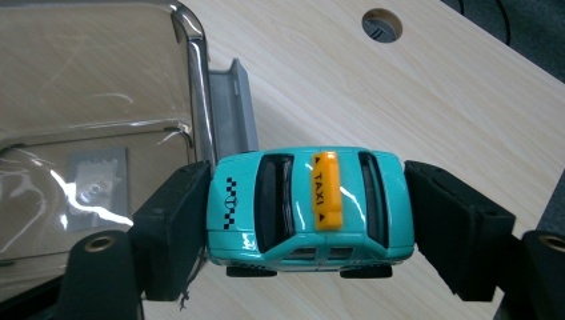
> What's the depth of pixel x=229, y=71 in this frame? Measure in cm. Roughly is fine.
About 19 centimeters
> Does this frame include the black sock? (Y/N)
N
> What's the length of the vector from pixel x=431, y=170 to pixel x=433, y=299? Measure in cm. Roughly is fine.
About 23 centimeters
